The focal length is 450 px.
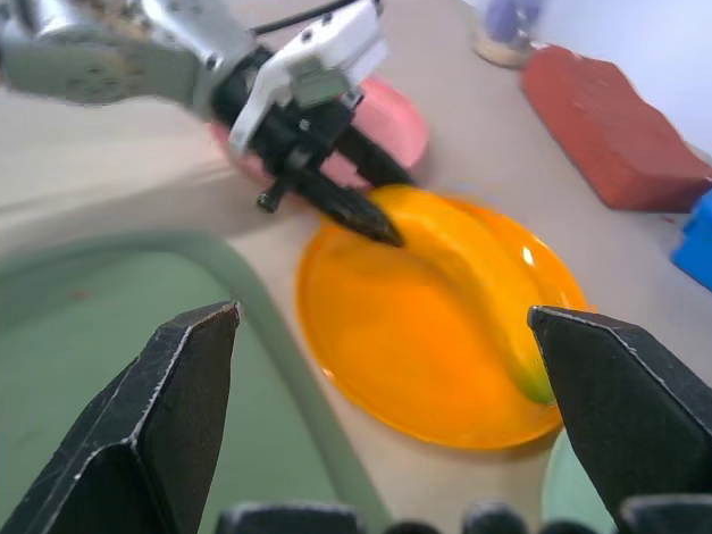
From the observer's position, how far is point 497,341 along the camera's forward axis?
274 mm

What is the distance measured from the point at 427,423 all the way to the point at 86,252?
23.3 cm

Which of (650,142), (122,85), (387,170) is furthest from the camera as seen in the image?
(650,142)

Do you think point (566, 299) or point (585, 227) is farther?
point (585, 227)

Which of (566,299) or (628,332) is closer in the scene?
(628,332)

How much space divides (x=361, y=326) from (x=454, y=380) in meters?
0.064

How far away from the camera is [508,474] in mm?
242

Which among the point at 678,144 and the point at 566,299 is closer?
the point at 566,299

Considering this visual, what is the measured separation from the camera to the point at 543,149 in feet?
1.589

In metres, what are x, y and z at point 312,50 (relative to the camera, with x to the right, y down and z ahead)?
(-0.022, -0.109, 0.225)

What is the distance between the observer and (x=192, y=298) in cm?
27.4

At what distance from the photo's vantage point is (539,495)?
0.237 m

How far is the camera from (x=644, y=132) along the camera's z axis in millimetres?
463

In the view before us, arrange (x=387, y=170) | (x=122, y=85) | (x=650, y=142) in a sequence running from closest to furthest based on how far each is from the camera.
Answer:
(x=122, y=85) < (x=387, y=170) < (x=650, y=142)

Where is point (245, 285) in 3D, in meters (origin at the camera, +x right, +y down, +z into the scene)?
(-0.071, 0.012, 0.289)

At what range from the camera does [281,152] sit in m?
0.278

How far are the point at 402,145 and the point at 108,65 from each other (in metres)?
0.247

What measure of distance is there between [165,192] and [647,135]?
1.530 feet

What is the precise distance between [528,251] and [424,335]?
0.113 meters

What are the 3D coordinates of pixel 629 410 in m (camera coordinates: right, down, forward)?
(0.043, 0.023, 0.070)

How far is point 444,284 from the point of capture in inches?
12.34

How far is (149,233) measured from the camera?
0.303 meters
